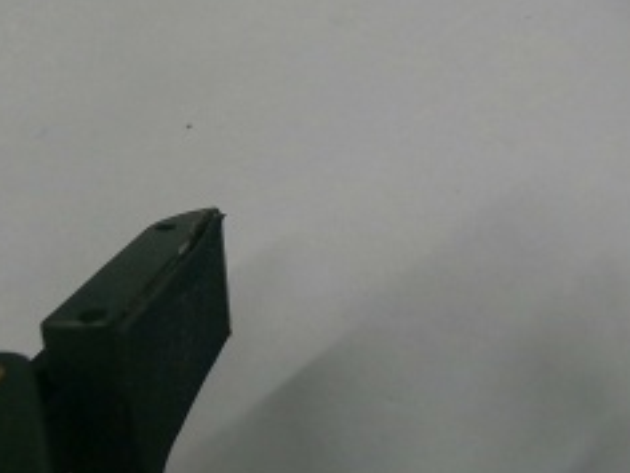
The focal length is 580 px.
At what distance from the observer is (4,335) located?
0.12 metres

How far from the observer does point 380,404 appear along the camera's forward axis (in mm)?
105

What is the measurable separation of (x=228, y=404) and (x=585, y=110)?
10.7 centimetres

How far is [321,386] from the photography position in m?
0.11

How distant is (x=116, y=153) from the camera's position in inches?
5.87

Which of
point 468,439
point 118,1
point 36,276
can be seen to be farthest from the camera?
point 118,1

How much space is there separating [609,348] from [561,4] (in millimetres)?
108

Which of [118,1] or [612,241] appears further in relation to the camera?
[118,1]

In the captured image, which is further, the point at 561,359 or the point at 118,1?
the point at 118,1

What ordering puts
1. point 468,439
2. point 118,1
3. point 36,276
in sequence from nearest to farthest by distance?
point 468,439 → point 36,276 → point 118,1

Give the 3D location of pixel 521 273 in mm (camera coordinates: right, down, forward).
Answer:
(42, 8, 115)

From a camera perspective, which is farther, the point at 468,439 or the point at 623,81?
the point at 623,81

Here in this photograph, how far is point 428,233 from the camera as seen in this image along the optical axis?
4.87 inches

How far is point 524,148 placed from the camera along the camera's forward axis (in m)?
0.13

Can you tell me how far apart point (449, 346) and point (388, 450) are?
22 mm

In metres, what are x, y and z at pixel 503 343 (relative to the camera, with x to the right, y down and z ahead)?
(0.036, 0.020, 0.108)

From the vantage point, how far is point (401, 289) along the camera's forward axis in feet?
0.38

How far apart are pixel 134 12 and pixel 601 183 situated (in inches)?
5.72

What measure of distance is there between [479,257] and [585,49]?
0.247 feet

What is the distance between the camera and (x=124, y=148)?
0.15 metres

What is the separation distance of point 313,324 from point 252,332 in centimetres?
1.2

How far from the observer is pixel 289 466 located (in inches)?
3.99

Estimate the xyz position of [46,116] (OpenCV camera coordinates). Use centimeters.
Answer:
(-7.0, -3.2, 16.0)
